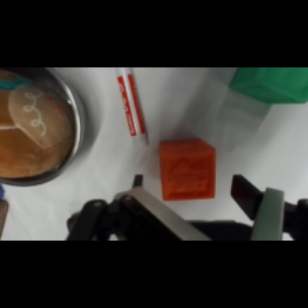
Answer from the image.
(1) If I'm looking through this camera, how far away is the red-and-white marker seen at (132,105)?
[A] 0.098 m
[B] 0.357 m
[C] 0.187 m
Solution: [C]
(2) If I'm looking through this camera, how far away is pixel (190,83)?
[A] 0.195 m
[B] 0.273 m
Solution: [A]
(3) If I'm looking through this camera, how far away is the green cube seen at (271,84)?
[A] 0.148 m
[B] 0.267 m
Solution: [A]
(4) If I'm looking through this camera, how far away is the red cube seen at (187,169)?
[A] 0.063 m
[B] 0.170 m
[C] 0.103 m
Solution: [B]
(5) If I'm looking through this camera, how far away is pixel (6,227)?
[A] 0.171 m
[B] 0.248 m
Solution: [B]
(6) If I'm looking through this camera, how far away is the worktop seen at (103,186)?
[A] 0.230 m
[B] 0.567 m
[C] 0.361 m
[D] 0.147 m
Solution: [A]
